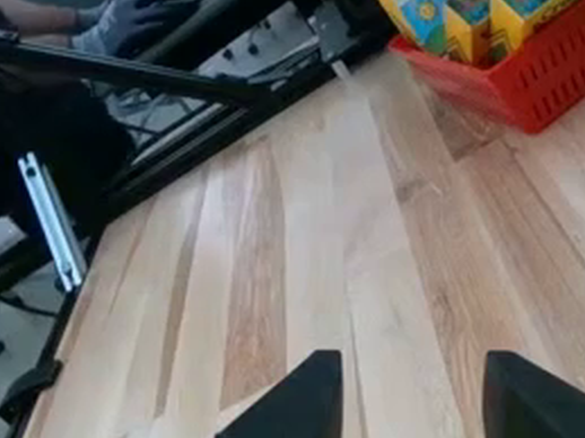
Which one is closer up, pixel x=172, y=391 or pixel x=111, y=95? pixel x=172, y=391
Now find how far pixel x=172, y=391 is from pixel x=37, y=251. [centimetres] Number only. 44.3
From the viewpoint of this shot, is pixel x=362, y=326 under 30 cm away? no
Verify: pixel x=37, y=251 has smaller depth from the camera than pixel x=568, y=287. no
Is pixel x=30, y=102 less than 37 cm away from where the picture was taken? no
